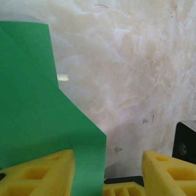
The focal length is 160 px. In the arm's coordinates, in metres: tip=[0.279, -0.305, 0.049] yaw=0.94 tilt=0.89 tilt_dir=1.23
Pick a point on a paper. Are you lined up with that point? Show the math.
Paper: pixel (24, 102)
Spot straight below the gripper: (97, 152)
Offset right in the picture ~ -0.035 m
Offset up in the picture ~ 0.035 m
Picture right, in the arm's axes = (cos(yaw), sin(yaw)) = (cos(0.94), sin(0.94)) = (0.590, 0.808)
Picture up, in the arm's axes = (-sin(yaw), cos(yaw)) = (-0.808, 0.590)
Move = offset right * picture right + offset up * picture up = -0.035 * (0.590, 0.808) + 0.035 * (-0.808, 0.590) = (-0.049, -0.008) m
Target = tip + move = (0.279, -0.305) + (-0.049, -0.008) = (0.230, -0.313) m
Distance to move = sqrt((-0.049)**2 + (-0.008)**2) = 0.050 m
Lined up (within 0.02 m)? 0.050 >= 0.02, so no
